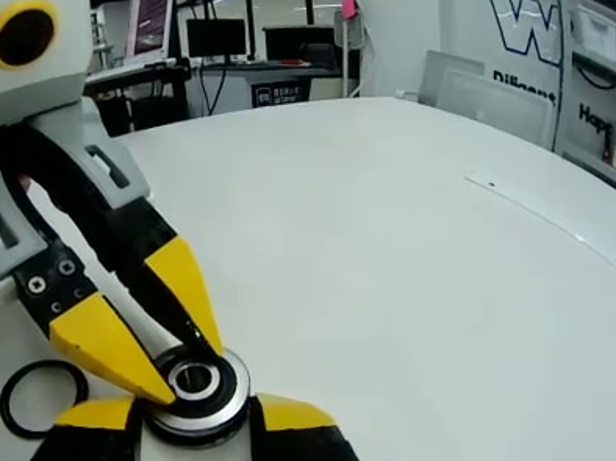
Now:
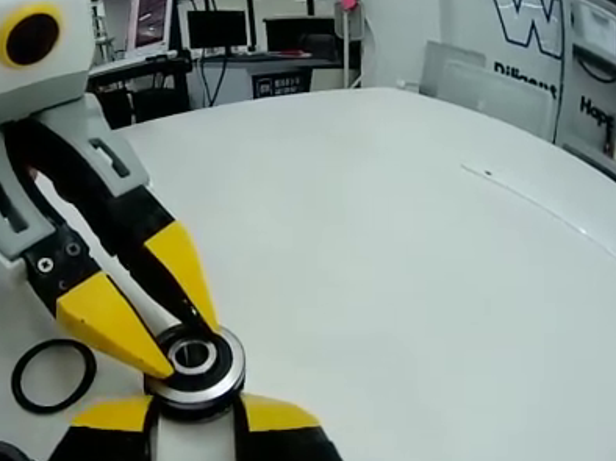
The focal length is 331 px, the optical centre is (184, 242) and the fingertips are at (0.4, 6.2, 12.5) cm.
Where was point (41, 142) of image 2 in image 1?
[34, 149]
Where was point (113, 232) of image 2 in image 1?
[111, 246]
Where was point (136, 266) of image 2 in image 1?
[136, 284]
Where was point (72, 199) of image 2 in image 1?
[68, 210]
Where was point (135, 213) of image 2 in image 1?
[135, 227]
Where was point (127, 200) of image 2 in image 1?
[126, 213]
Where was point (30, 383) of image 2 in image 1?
[19, 406]
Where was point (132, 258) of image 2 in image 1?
[131, 275]
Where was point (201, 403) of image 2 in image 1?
[204, 430]
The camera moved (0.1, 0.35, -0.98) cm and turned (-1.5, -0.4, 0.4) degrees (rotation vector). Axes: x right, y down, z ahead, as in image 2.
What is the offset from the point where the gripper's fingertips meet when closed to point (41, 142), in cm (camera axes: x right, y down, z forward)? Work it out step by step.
Same point in image 1: (34, 149)
Lens distortion: too large to triangulate
Depth ≈ 13.1 cm
Right of the camera ≈ -6.3 cm
Down from the camera ≈ -4.3 cm
From the fingertips = (right, down, depth) - fingertips = (-6.3, -4.3, 13.1) - (0.4, 6.2, 12.5) = (-6.7, -10.5, 0.6) cm
Between the fingers? no
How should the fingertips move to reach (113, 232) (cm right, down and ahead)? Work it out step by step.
Same point in image 1: (111, 246)
Lens distortion: small
Corrected for the turn = (111, 246) rotated by (1.5, 0.4, -0.4) degrees = (113, 238)
Parallax in y = 238 - 232 = 6 px, too small to triangulate
Depth ≈ 13.6 cm
Right of the camera = (x - centre x) × depth / focal length = (113 - 184) × 13.6 / 331 = -2.9 cm
Down from the camera = (y - centre y) × depth / focal length = (232 - 242) × 13.6 / 331 = -0.4 cm
From the fingertips = (right, down, depth) - fingertips = (-2.9, -0.4, 13.6) - (0.4, 6.2, 12.5) = (-3.3, -6.6, 1.1) cm
Between the fingers? no
